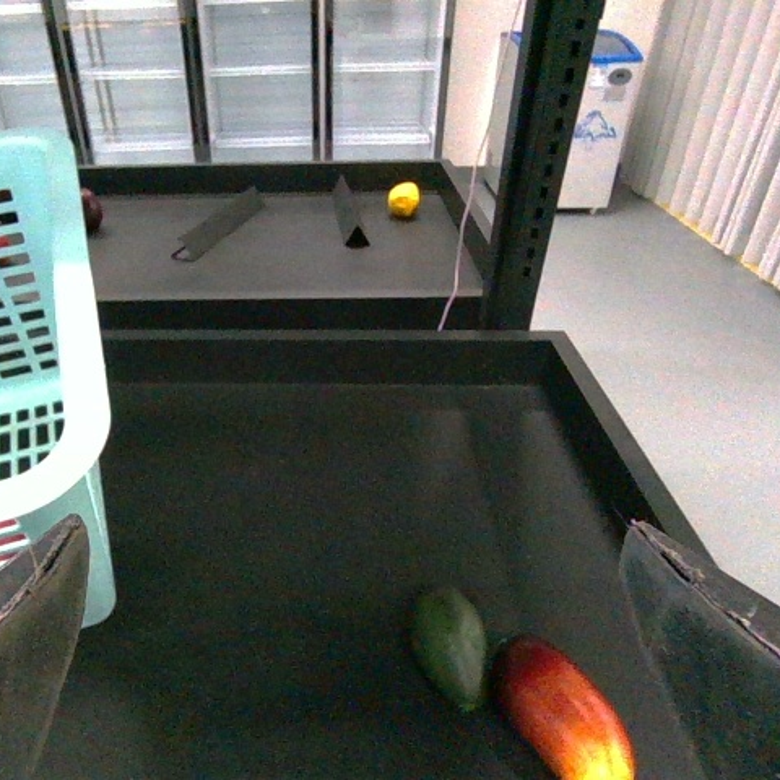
Question: A laser rangefinder at the camera fires one pulse that strikes both the black post near column 535, row 148 and the dull green oval fruit near column 450, row 645. Does the reflection off the black post near column 535, row 148 come back later?
1. no 2. yes
Answer: 2

Question: Subtracting the camera distance of the black post near column 535, row 148 from that of the dull green oval fruit near column 450, row 645, is the result positive or negative?
1. negative 2. positive
Answer: 1

